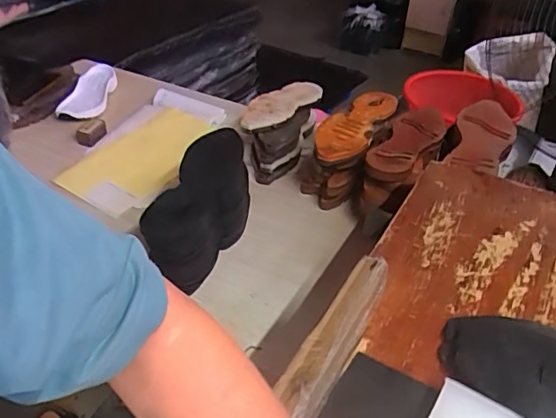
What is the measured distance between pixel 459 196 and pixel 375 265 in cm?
21.5

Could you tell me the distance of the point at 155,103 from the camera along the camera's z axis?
131.9 centimetres

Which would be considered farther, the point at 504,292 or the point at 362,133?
the point at 362,133

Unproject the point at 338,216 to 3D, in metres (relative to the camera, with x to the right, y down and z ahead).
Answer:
(0.120, 0.015, 1.005)

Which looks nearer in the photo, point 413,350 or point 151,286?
point 151,286

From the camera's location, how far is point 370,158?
918mm

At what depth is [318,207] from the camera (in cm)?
103.9

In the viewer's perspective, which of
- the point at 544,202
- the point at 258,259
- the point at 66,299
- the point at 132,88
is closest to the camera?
the point at 66,299

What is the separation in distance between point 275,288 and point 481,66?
1.74 meters

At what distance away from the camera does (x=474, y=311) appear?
57.0cm

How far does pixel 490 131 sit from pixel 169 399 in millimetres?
874

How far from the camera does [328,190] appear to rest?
39.01 inches

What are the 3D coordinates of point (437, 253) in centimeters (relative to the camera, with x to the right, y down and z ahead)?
(19.9, 5.6, 63.6)

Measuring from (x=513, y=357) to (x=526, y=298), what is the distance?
130 millimetres

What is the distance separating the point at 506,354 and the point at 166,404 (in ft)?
1.05

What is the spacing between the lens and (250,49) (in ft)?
7.65

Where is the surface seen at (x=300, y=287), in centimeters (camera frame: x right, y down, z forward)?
(3.7, 13.0, 84.5)

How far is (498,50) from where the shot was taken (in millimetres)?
2056

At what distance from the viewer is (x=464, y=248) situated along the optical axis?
2.102 ft

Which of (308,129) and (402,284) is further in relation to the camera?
(308,129)

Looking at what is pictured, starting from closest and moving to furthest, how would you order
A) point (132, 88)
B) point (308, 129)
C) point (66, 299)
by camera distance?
1. point (66, 299)
2. point (308, 129)
3. point (132, 88)

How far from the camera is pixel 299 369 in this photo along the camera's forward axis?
47.9 cm

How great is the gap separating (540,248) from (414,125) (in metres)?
0.44
